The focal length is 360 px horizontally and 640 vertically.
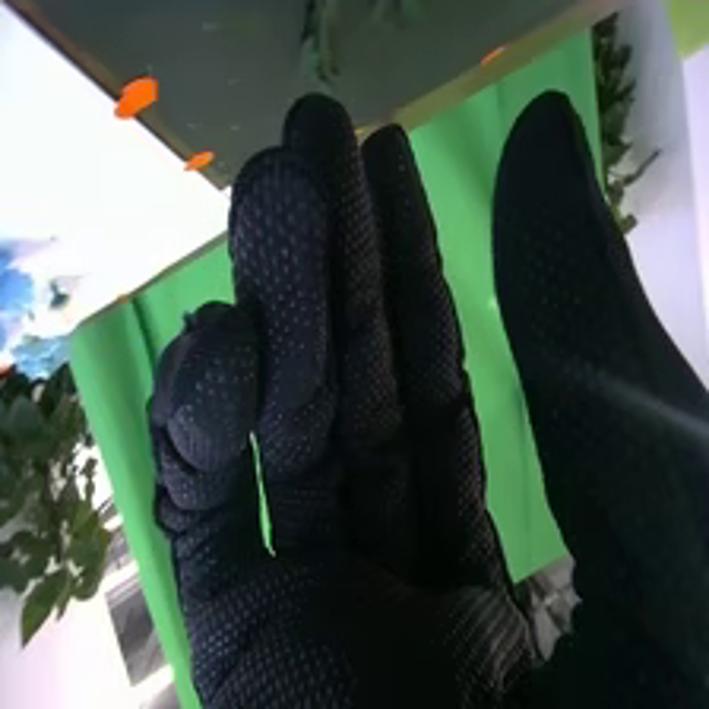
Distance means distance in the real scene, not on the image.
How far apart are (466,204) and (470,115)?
17.8 centimetres

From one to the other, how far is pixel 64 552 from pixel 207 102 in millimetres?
2962

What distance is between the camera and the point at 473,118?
4.274 feet

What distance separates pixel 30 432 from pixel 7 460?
5.93 inches

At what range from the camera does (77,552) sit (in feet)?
7.88

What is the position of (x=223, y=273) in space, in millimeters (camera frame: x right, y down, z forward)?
(-483, -158, 1280)

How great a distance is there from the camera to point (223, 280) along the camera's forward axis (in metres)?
1.28

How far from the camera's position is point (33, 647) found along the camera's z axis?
234.9 cm

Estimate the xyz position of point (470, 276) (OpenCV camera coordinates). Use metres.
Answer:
(0.425, -0.161, 1.355)

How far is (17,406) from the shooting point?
221.1cm

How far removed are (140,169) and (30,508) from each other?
2908 mm

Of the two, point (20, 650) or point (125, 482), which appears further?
point (20, 650)

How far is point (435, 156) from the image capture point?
4.188 feet

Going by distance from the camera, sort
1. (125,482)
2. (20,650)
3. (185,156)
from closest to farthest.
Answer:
(185,156) → (125,482) → (20,650)

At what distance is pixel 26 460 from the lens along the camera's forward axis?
2.24 m

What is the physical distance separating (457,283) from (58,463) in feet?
8.42

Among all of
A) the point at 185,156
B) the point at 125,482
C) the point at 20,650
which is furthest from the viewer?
the point at 20,650

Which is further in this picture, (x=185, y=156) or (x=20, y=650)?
(x=20, y=650)

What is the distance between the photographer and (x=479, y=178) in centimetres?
132.9

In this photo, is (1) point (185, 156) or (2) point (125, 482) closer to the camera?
(1) point (185, 156)

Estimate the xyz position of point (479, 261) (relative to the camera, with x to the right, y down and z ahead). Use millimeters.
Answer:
(463, -195, 1359)

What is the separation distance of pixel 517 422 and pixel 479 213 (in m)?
0.50

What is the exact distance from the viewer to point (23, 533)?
226.9 cm
